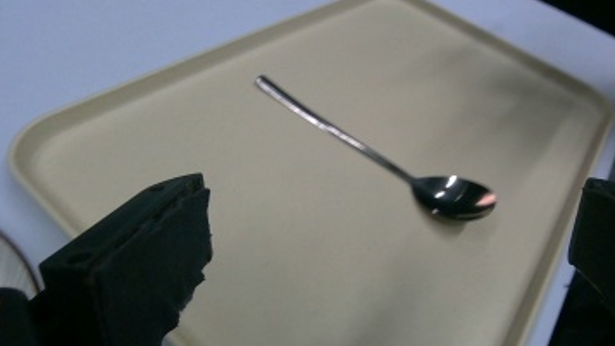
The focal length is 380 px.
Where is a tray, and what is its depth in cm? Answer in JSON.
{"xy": [355, 293], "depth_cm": 18.5}
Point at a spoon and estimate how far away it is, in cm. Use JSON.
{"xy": [455, 198], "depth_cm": 22.5}
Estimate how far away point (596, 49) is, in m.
0.440
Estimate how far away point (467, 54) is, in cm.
36.5
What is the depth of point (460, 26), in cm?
39.0
